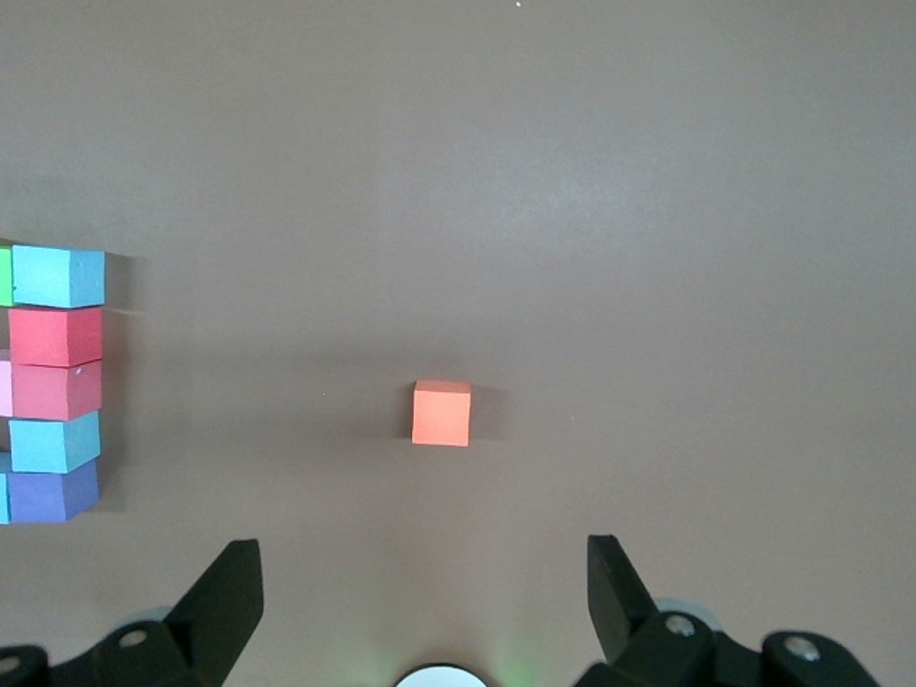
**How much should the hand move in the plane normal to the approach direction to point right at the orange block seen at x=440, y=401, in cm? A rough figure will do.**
left by 1 cm and down by 5 cm

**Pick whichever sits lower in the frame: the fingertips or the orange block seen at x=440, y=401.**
the fingertips

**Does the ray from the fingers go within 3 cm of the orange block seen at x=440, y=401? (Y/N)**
N

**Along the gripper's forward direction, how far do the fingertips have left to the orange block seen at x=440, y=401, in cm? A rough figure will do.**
44 cm

